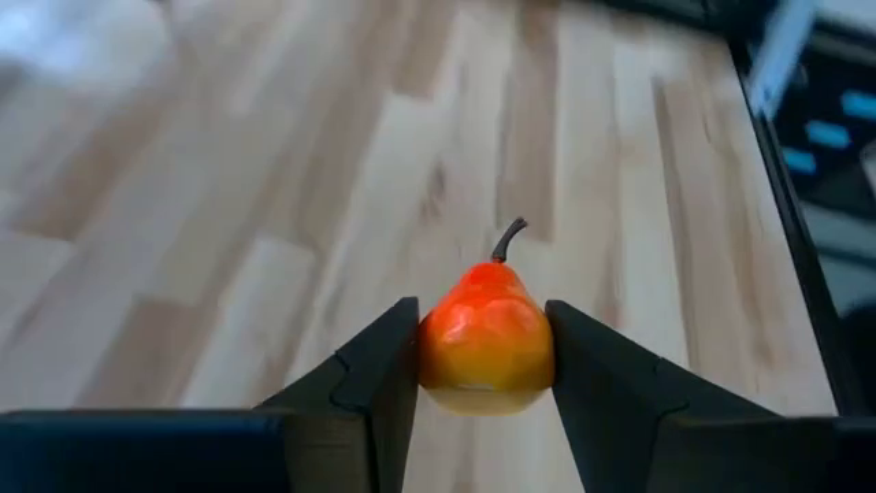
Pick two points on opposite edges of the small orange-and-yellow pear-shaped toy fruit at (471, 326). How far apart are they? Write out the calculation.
Physical size ~ 2.6 cm
Edge pixels: (419, 339), (540, 310)
Size in the image = sqrt((540 - 419)**2 + (339 - 310)**2) = 124 px
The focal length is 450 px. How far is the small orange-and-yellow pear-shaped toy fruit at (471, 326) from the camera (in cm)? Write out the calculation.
Depth = focal length * physical size / size in the image = 450 * 2.6 / 124 = 9.4 cm
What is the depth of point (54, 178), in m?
0.251
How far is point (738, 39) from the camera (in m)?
0.455
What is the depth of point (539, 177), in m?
0.317
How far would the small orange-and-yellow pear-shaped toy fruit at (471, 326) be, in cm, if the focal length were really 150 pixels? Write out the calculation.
Depth = focal length * physical size / size in the image = 150 * 2.6 / 124 = 3.1 cm
